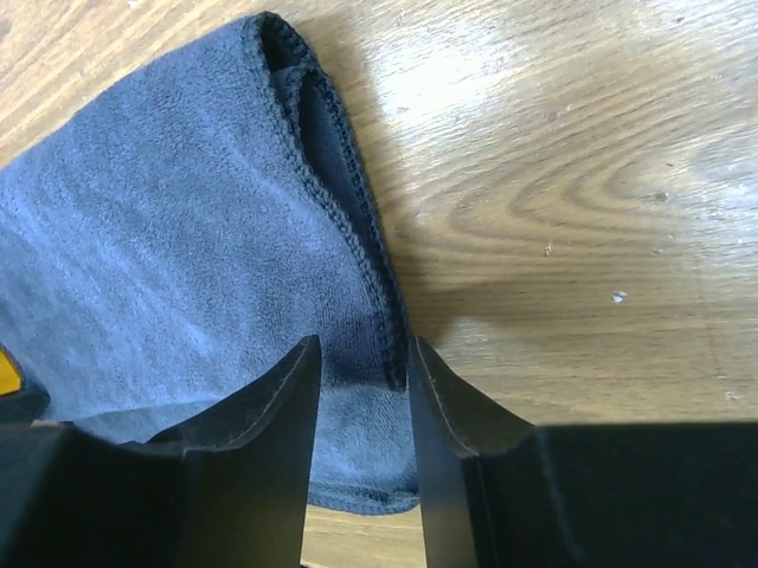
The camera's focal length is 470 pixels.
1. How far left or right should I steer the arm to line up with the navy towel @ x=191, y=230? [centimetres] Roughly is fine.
7 cm to the left
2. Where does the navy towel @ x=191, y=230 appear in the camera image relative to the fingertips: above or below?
Above
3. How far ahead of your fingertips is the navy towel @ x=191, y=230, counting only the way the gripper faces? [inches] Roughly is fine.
About 2 in
